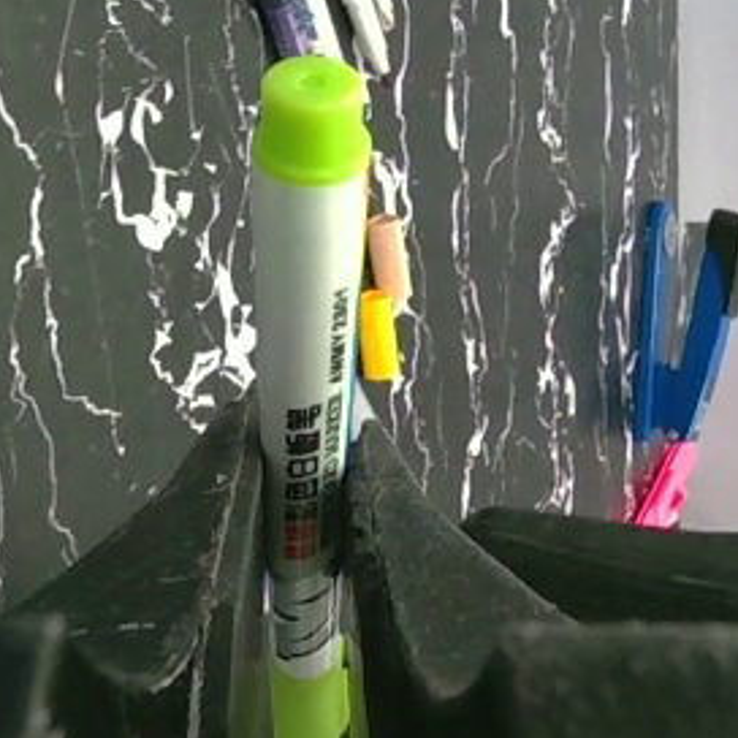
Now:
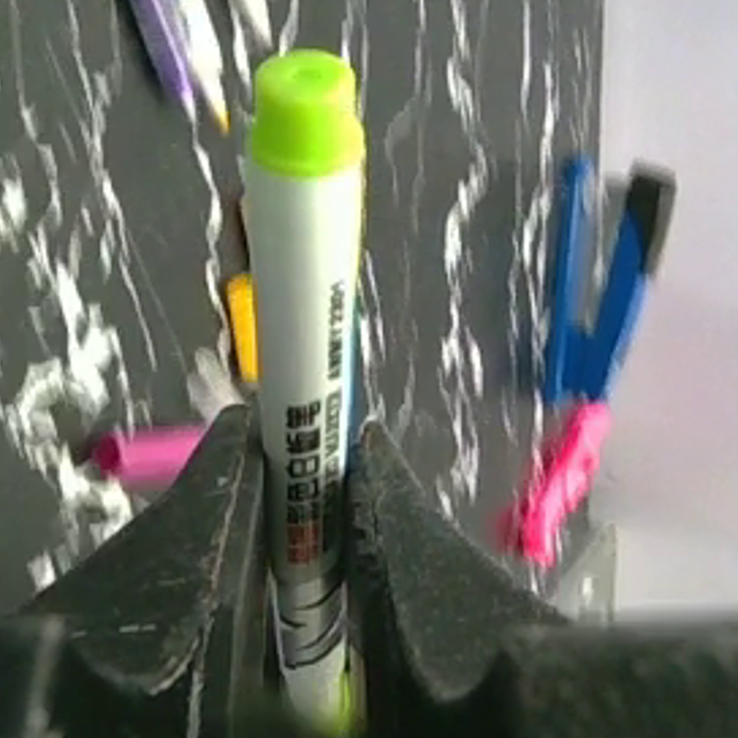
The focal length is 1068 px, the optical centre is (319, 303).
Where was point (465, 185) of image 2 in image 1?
[556, 224]
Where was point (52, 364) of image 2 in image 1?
[214, 353]
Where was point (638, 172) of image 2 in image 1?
[718, 218]
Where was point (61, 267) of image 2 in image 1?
[220, 267]
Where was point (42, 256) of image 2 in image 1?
[206, 256]
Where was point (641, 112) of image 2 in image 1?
[718, 160]
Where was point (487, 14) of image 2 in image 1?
[571, 64]
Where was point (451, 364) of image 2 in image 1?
[547, 393]
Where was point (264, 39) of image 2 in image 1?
[383, 79]
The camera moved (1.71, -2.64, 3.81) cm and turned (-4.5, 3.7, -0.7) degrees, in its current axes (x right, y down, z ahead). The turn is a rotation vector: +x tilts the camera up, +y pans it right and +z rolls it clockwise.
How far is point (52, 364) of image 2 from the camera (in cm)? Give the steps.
Match in image 1: (214, 353)
Lens distortion: small
Without the rotation = (214, 353) rotated by (4.5, -3.7, 0.7) degrees = (144, 267)
Shift in y = 267 - 364 = -97 px
Pixels from centre = 267 - 303 = -36 px
Depth = (focal length * move down - pixels from centre * move ahead) / shift = (1068 * (-2.64) - (-36) * 3.81) / (-97) = (-2819.52 - (-137.16)) / (-97) = -2682.36 / (-97) = 27.7 cm
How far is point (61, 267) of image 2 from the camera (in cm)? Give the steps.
Match in image 1: (220, 267)
Lens distortion: small
Without the rotation = (220, 267) rotated by (4.5, -3.7, 0.7) degrees = (150, 180)
Shift in x = 150 - 61 = 89 px
Pixels from centre = 150 - 319 = -169 px
Depth = (focal length * move right - pixels from centre * move ahead) / shift = (1068 * 1.71 - (-169) * 3.81) / 89 = (1826.28 - (-643.89)) / 89 = 2470.17 / 89 = 27.8 cm
